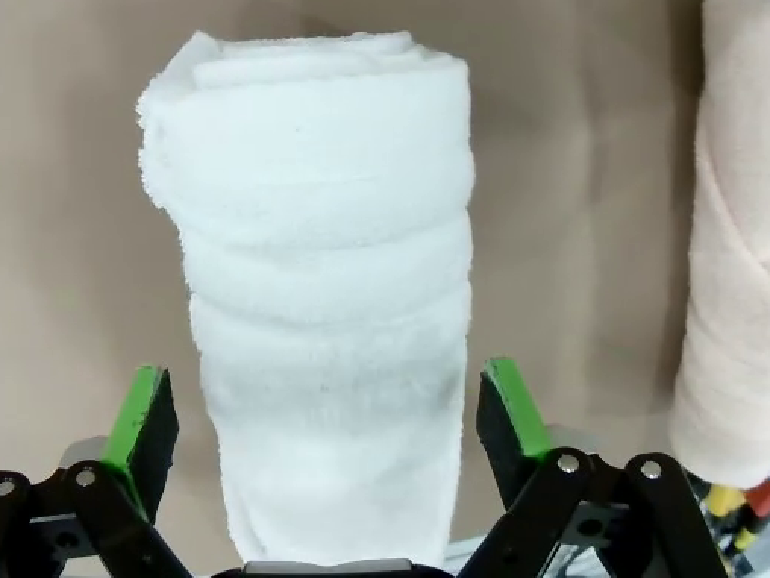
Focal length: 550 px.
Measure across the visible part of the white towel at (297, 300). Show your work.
Real size ≈ 7.2 cm
Edge pixels: (190, 301), (470, 299)
Size in pixels = √((470 − 190)² + (301 − 299)²) = 280 px
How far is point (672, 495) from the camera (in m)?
0.08
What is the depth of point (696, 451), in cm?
19.9
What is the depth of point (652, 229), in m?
0.20
